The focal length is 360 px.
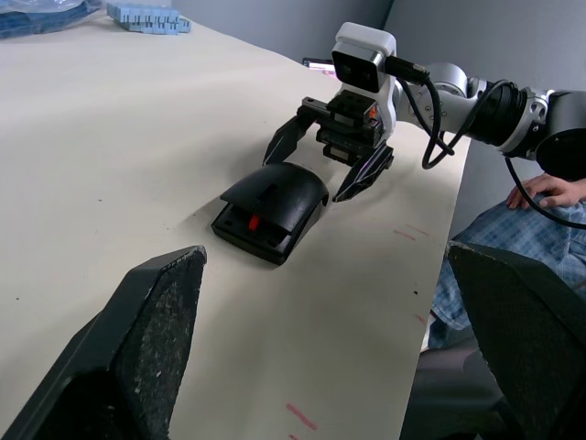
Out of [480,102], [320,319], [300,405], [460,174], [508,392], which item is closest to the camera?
[508,392]

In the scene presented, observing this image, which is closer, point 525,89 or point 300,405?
point 300,405

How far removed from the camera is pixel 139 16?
63.4cm

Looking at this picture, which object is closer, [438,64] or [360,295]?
[360,295]

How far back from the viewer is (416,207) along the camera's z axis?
363 mm

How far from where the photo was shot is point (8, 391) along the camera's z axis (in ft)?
0.462

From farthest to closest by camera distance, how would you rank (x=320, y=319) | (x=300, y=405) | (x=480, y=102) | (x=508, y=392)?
(x=480, y=102) > (x=320, y=319) > (x=300, y=405) > (x=508, y=392)

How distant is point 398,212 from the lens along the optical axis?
1.138 ft

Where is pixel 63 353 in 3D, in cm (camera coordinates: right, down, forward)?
(-3.9, 2.2, 5.9)

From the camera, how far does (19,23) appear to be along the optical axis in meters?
0.459

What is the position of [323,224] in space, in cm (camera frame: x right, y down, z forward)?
(2.3, 0.2, 29.9)

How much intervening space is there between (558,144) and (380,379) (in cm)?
28.0

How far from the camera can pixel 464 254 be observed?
9.6cm

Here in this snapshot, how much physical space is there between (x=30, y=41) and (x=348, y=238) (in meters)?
0.531

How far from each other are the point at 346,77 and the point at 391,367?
0.759ft

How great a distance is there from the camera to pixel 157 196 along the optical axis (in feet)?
0.890

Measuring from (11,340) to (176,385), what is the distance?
5.10 inches

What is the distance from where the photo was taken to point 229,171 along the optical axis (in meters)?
0.328

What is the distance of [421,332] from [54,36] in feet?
2.134

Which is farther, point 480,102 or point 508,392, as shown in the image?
point 480,102

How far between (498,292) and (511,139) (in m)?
0.330

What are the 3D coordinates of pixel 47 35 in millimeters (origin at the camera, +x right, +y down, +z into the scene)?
(-379, -282, 531)

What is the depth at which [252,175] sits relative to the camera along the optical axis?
282mm
